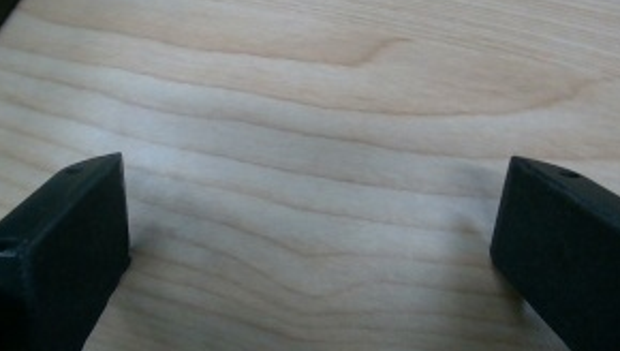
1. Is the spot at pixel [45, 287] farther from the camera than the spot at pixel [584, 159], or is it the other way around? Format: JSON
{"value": "spot at pixel [584, 159]"}
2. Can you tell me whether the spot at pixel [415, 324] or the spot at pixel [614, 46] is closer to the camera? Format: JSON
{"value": "spot at pixel [415, 324]"}
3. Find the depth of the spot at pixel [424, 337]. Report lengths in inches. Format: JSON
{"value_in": 3.8}
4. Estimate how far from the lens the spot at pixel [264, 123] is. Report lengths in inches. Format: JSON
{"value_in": 4.5}
